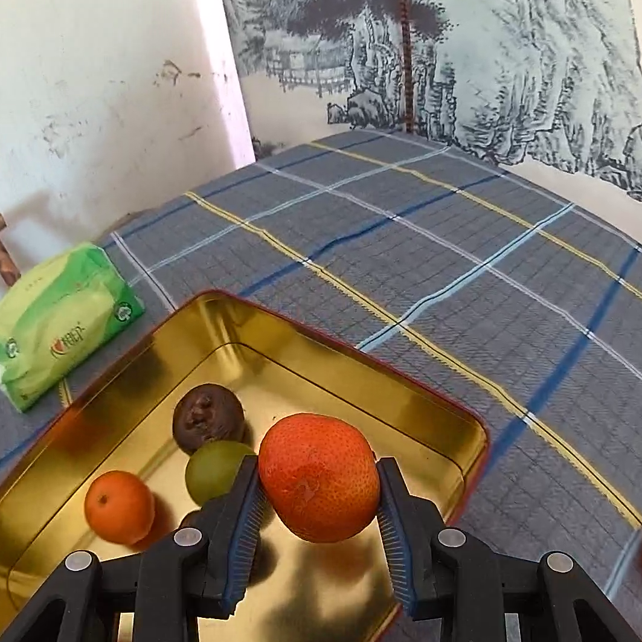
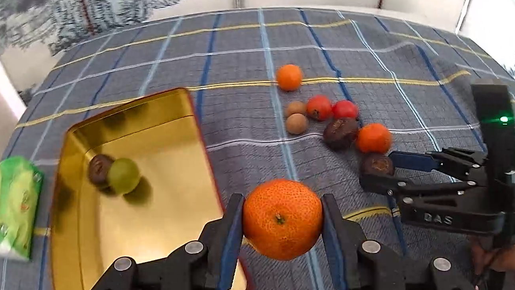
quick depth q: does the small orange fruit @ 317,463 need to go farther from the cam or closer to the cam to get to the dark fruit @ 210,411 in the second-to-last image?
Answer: farther
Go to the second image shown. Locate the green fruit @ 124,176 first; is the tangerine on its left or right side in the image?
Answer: right
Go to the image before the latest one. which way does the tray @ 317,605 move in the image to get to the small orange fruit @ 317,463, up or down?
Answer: up
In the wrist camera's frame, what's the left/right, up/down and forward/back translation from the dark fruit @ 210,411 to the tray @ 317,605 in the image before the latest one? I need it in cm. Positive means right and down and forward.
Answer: [5.4, 8.6, -3.7]
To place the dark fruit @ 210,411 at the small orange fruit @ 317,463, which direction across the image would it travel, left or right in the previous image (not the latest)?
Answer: right
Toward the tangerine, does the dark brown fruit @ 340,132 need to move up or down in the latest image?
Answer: down
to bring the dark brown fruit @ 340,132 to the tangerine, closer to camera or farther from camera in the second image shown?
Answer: closer
